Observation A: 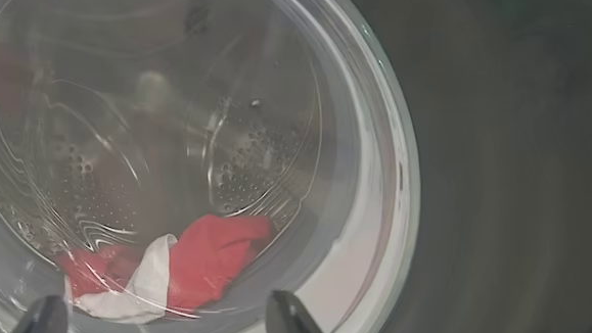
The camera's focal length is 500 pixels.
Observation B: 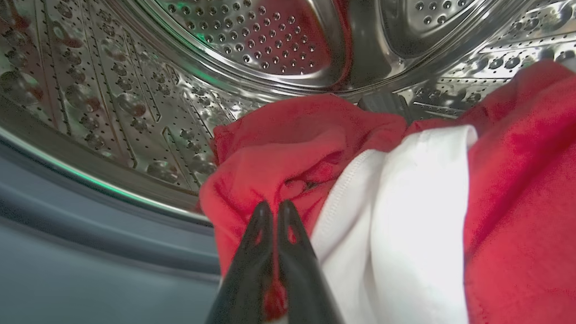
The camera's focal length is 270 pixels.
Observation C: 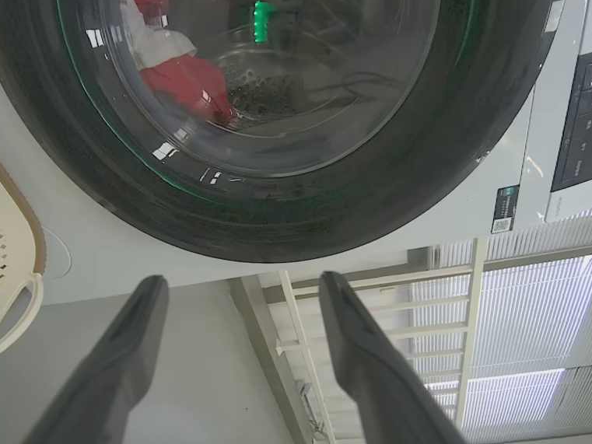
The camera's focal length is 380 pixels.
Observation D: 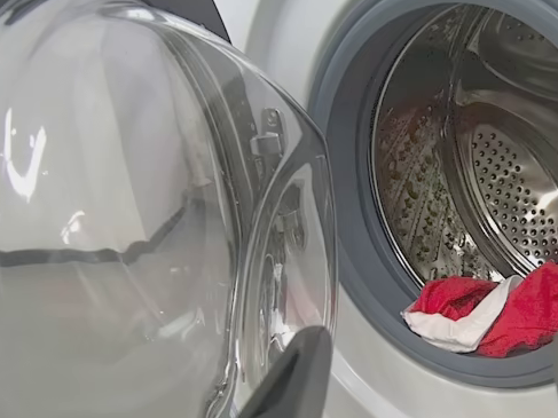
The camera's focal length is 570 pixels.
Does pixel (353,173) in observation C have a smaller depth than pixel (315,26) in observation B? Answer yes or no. No.
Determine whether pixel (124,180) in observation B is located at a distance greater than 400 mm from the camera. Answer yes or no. No.
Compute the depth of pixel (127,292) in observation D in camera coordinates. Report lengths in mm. 291 mm.
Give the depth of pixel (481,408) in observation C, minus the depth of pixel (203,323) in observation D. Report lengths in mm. 2399 mm.
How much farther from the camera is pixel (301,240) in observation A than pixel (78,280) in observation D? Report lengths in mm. 130 mm.
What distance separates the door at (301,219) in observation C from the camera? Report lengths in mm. 432 mm.
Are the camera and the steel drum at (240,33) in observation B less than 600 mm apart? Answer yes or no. Yes.
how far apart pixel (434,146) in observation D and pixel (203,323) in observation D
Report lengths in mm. 584 mm.
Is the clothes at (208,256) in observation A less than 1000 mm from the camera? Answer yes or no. Yes.
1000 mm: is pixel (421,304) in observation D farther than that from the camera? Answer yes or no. No.
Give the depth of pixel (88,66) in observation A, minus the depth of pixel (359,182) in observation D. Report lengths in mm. -221 mm.
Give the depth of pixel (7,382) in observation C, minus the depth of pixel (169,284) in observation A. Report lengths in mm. 70 mm.
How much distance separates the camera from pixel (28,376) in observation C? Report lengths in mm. 533 mm.
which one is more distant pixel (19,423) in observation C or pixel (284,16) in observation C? Pixel (19,423) in observation C.
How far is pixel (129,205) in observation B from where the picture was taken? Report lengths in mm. 139 mm.
